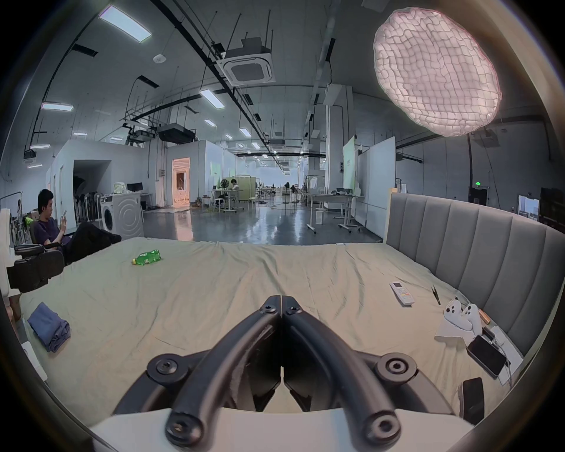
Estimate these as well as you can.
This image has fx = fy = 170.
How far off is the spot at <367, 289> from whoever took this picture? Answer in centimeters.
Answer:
53.3
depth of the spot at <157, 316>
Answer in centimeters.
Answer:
34.7
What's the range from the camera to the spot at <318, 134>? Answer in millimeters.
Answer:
6472
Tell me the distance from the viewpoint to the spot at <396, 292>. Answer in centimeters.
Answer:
47.7
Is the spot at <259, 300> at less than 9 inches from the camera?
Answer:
no
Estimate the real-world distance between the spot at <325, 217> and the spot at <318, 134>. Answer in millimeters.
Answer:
4088
